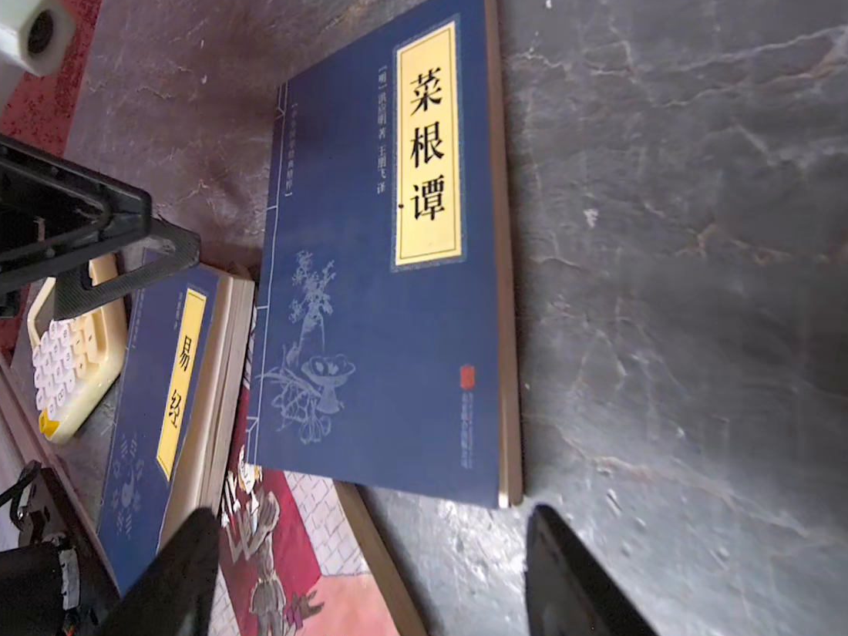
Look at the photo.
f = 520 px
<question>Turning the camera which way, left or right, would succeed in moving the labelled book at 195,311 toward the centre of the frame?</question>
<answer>left</answer>
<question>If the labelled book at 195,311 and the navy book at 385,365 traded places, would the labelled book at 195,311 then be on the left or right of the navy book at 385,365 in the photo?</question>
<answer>right</answer>
